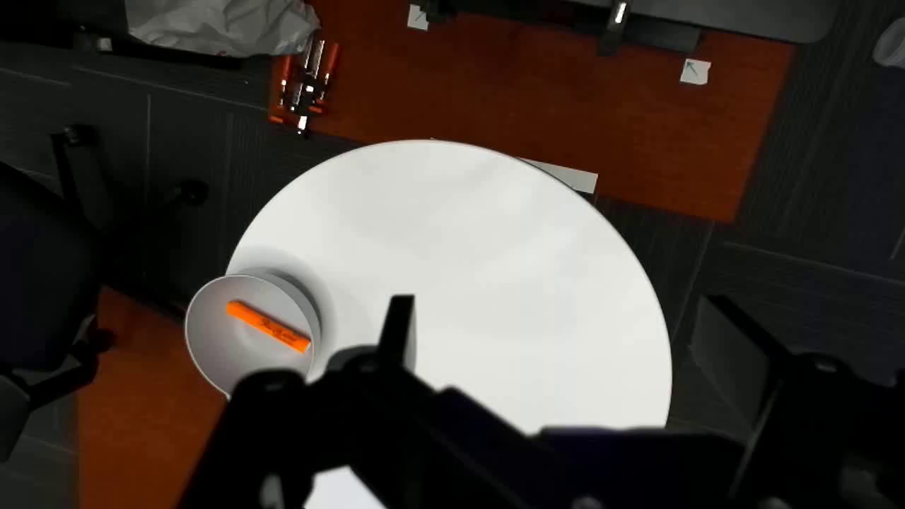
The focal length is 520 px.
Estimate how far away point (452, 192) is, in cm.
61.2
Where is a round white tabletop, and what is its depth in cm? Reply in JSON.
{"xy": [494, 248], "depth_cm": 62.3}
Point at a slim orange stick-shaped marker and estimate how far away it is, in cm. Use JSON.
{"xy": [269, 327], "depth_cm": 68.6}
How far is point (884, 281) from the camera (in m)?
1.345
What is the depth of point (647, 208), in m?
1.385
